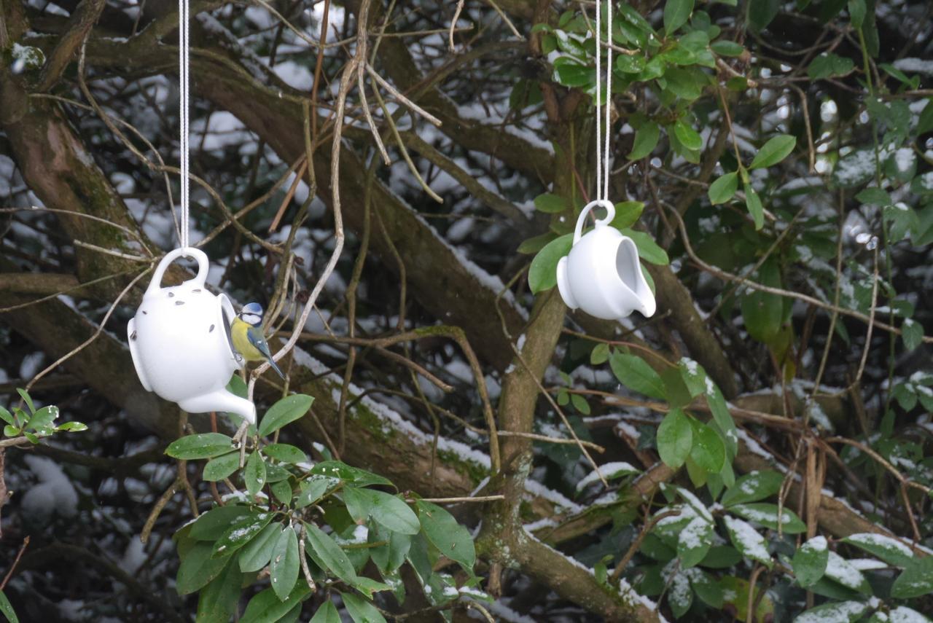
The true length of the teapot handle seen at [175, 256], not its pixel size, is 0.08 m.
The estimate for the length of the blue tit bird is 0.10 m.
Between the glossy evergreen leaf seen at [447, 535] and the teapot handle seen at [175, 256], the object deeper in the scene is the glossy evergreen leaf.
The width of the glossy evergreen leaf seen at [447, 535] is 0.05 m.
The physical width of the teapot handle seen at [175, 256] comes out to 0.04 m.
Setting the green leaf seen at [349, 473] against the glossy evergreen leaf seen at [447, 535], the bigger one is the glossy evergreen leaf.
